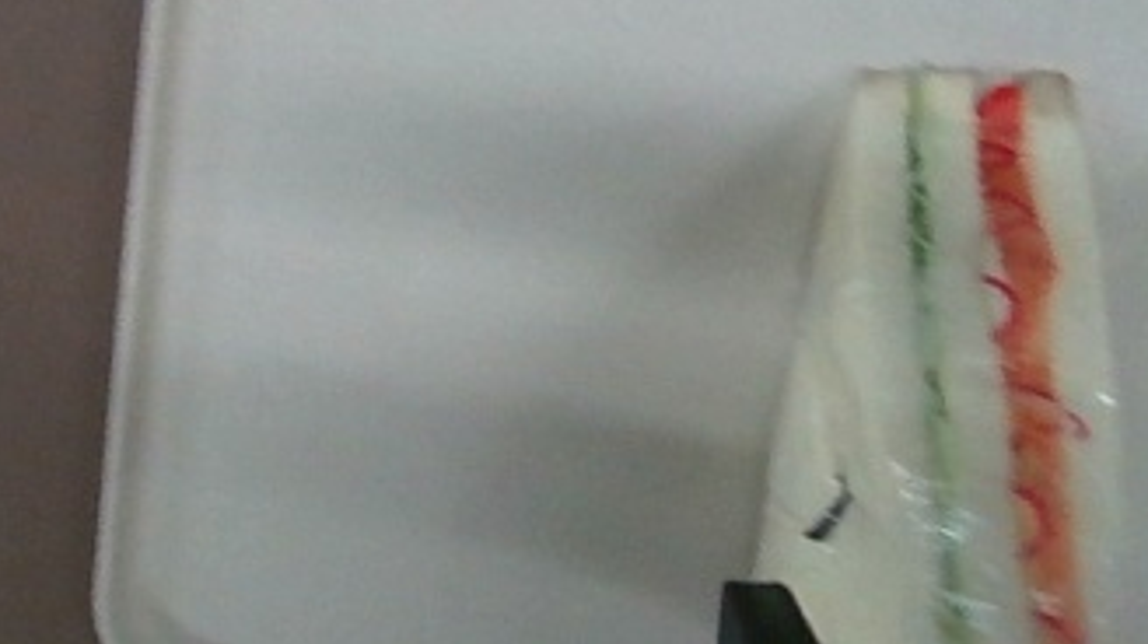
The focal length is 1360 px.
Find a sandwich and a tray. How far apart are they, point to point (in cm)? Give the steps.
Sandwich: at (971, 411), depth: about 31.8 cm
Tray: at (425, 218), depth: about 33.9 cm
Offset in the image plane: about 13.6 cm
Depth offset = 33.9 - 31.8 = 2.1 cm
Distance = sqrt(offset in the image plane^2 + depth offset^2) = sqrt(13.6^2 + 2.1^2) = 13.8 cm
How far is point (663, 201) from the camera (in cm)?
33.1
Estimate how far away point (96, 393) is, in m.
0.365
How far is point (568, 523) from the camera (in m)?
0.353
